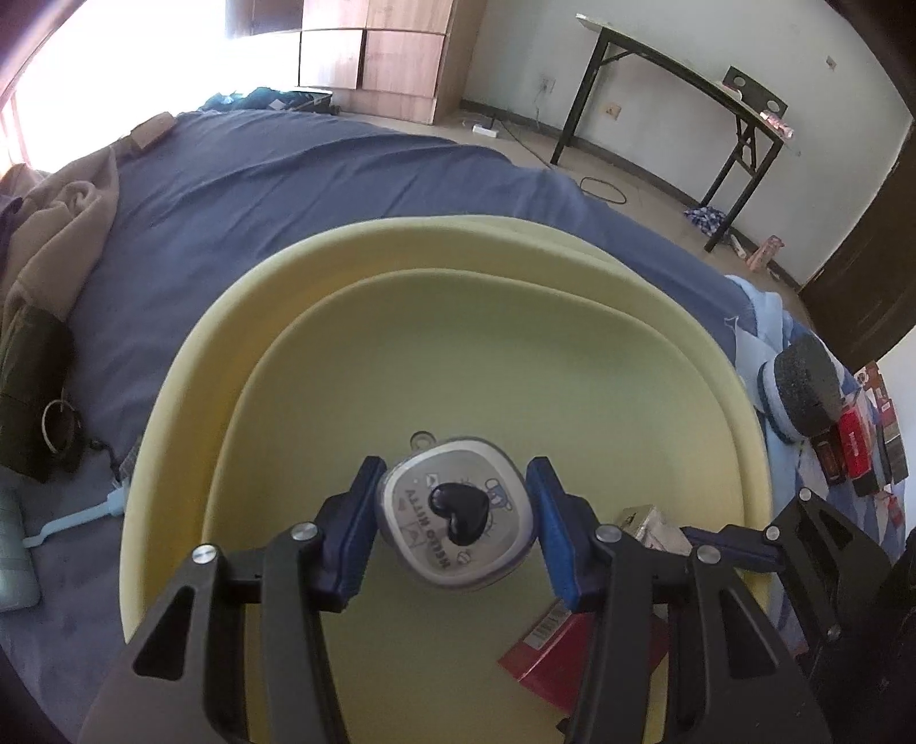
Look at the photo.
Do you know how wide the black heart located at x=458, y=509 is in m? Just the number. 0.011
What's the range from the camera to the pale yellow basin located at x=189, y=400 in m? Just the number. 0.076
